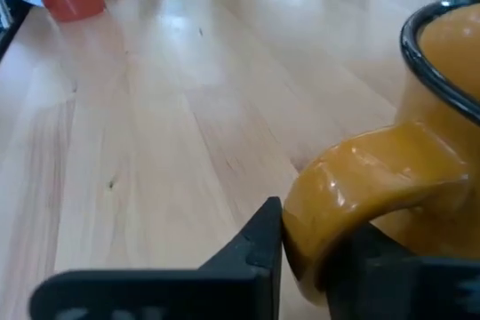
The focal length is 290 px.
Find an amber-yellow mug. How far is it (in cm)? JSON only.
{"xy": [443, 177], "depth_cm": 7.0}
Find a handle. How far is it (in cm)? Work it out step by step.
Location: (391, 170)
Opposite edges: (286, 252), (443, 143)
Apparent size = √((443 - 286)² + (252 - 143)²) = 191 px
True size ≈ 5.1 cm
Distance from the camera = focal length · true size / apparent size = 290 · 5.1 / 191 = 7.7 cm
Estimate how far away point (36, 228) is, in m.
0.169
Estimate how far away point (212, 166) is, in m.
0.191
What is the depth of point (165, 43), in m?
0.342
